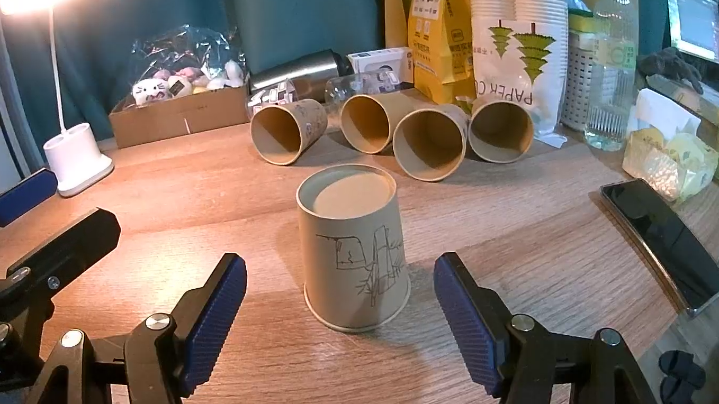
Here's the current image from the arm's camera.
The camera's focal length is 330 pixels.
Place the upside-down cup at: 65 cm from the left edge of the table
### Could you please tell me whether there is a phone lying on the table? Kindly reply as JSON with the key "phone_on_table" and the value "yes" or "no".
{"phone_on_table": "yes"}

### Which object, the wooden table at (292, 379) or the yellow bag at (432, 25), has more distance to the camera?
yellow bag

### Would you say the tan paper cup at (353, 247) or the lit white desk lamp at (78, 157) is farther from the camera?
lit white desk lamp

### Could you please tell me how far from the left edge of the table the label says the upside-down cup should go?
65 cm

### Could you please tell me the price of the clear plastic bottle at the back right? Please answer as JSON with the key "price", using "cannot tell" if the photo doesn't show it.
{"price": "cannot tell"}

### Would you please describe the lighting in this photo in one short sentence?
The scene is moderately lit, with a warm, bright glow at the upper left.

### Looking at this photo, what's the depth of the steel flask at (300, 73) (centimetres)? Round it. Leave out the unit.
51

